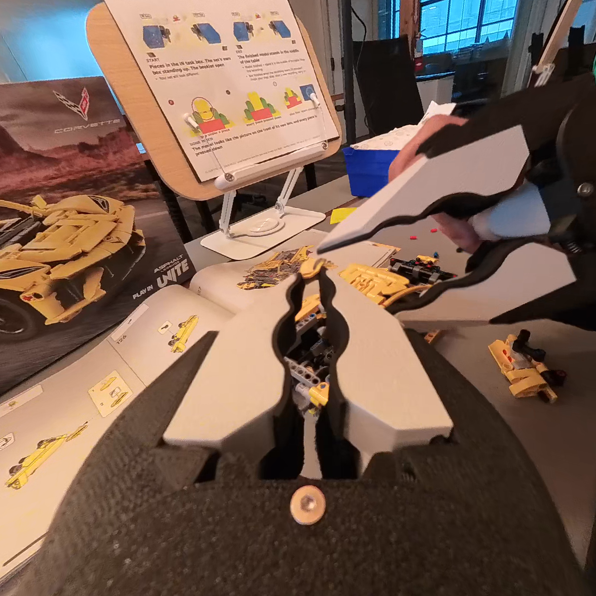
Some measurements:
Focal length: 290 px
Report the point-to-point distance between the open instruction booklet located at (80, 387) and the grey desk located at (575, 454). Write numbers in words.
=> Forty-four centimetres.
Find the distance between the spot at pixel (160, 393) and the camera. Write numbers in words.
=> Eight centimetres.
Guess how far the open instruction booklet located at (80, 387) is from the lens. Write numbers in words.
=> Thirty-two centimetres.
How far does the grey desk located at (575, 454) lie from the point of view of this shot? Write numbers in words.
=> Eighteen centimetres.
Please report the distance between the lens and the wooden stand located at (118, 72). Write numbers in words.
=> Thirty-seven centimetres.
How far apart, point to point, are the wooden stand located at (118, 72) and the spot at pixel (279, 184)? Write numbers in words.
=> Three hundred thirty-one centimetres.
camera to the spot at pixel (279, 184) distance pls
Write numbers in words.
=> Three hundred fifty centimetres.
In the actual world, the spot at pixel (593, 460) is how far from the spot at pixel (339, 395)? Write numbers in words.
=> Twenty-three centimetres.
